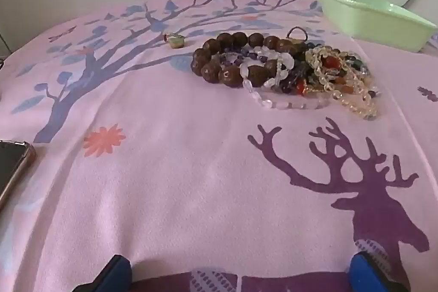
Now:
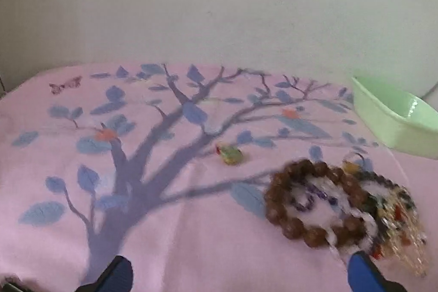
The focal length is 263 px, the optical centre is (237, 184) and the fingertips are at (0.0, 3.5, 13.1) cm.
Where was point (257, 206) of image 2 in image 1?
[188, 66]
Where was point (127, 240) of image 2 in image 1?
[80, 99]
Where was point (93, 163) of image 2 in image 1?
[70, 68]
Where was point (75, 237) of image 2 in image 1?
[45, 108]
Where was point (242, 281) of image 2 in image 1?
[157, 109]
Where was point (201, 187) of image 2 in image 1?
[146, 62]
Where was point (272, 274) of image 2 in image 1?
[185, 103]
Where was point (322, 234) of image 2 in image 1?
[237, 71]
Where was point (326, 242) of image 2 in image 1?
[241, 77]
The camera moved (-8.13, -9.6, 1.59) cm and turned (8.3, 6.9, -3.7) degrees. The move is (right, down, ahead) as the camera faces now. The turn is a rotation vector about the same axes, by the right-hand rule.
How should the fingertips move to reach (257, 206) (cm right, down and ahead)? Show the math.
Match in image 1: (188, 66)
Lens distortion: too large to triangulate
Estimated depth ≈ 21.1 cm
Right of the camera = (x − centre x) × depth ÷ focal length = (257 − 237) × 21.1 ÷ 263 = 1.6 cm
Down from the camera = (y − centre y) × depth ÷ focal length = (206 − 184) × 21.1 ÷ 263 = 1.8 cm
Offset = (right, down, depth) − fingertips = (1.6, 1.8, 21.1) − (0.0, 3.5, 13.1) = (1.6, -1.7, 8.0) cm
Between the fingers? no
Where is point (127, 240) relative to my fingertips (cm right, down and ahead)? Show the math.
Match in image 1: (80, 99)
Lens distortion: too large to triangulate
Estimated depth ≈ 17.0 cm
Right of the camera ≈ -7.7 cm
Down from the camera ≈ 4.0 cm
Offset = (right, down, depth) − fingertips = (-7.7, 4.0, 17.0) − (0.0, 3.5, 13.1) = (-7.7, 0.5, 3.9) cm
Between the fingers? no
